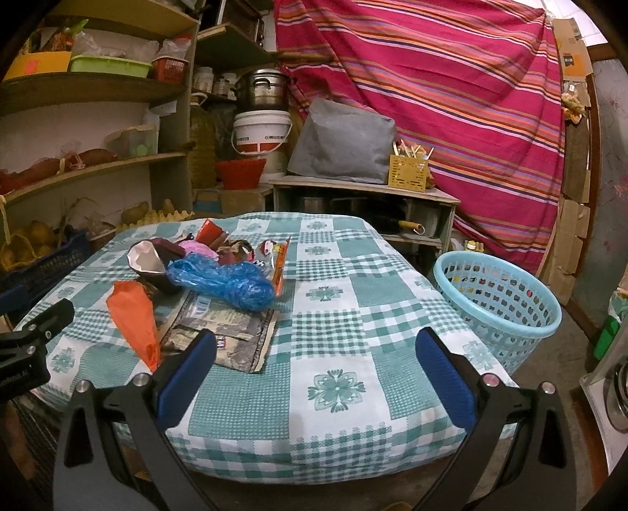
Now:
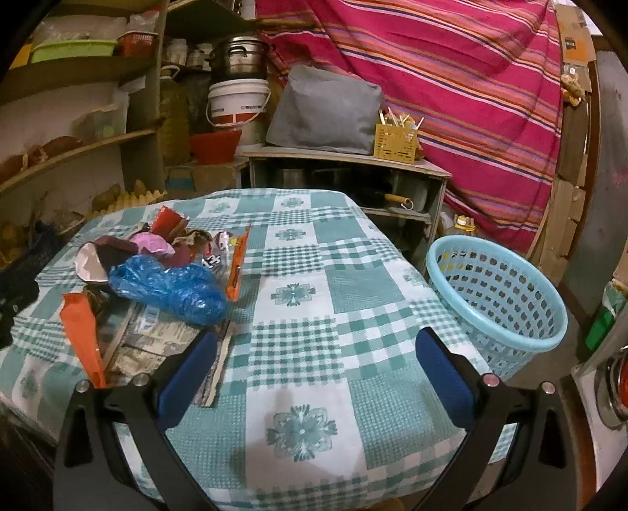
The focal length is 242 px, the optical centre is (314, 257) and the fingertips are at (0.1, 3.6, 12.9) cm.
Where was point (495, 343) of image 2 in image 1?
[494, 331]
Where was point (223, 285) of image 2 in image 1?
[271, 281]
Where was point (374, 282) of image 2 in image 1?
[390, 286]
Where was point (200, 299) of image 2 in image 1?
[256, 285]
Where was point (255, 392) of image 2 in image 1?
[298, 360]
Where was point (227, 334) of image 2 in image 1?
[272, 319]
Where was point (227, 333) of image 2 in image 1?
[272, 319]
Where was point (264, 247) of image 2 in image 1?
[296, 259]
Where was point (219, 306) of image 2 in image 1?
[271, 292]
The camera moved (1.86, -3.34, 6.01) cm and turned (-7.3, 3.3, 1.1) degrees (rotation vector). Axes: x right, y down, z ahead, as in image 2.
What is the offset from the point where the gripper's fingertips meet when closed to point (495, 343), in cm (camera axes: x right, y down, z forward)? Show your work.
Match in image 1: (494, 331)
Lens distortion: too large to triangulate
Depth by eye ≈ 19.3 cm
Right of the camera ≈ 19.2 cm
Down from the camera ≈ 9.2 cm
From the fingertips = (right, down, depth) - fingertips = (19.2, 9.2, 19.3) - (0.1, 3.6, 12.9) = (19.1, 5.6, 6.4) cm
Between the fingers? no
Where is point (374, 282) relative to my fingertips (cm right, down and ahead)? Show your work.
Match in image 1: (390, 286)
Lens distortion: small
Without the rotation = (390, 286) rotated by (7.3, -3.3, -1.1) degrees = (375, 254)
Shift in y = 254 - 282 = -28 px
Pixels from centre = 254 - 257 = -3 px
Depth = (focal length · move down - pixels from centre · move ahead) / shift = (242 · (-3.34) - (-3) · 6.01) / (-28) = (-808.28 - (-18.03)) / (-28) = -790.25 / (-28) = 28.2 cm
Right of the camera = (x - centre x) · depth / focal length = (374 - 314) · 28.2 / 242 = 7.0 cm
Down from the camera = (y - centre y) · depth / focal length = (282 - 257) · 28.2 / 242 = 2.9 cm
From the fingertips = (right, down, depth) - fingertips = (7.0, 2.9, 28.2) - (0.1, 3.6, 12.9) = (6.9, -0.7, 15.3) cm
Between the fingers? no
